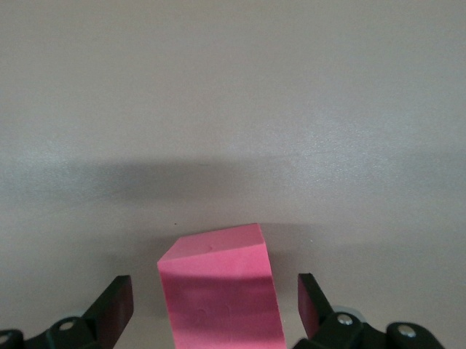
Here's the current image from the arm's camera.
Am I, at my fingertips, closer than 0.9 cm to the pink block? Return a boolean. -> False
